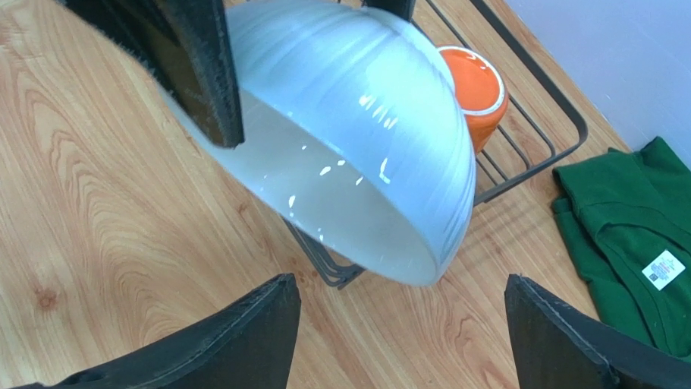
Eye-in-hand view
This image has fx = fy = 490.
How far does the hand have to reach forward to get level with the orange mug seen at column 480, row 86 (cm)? 25.2 cm
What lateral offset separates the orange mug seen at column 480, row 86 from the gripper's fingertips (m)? right: 0.060 m
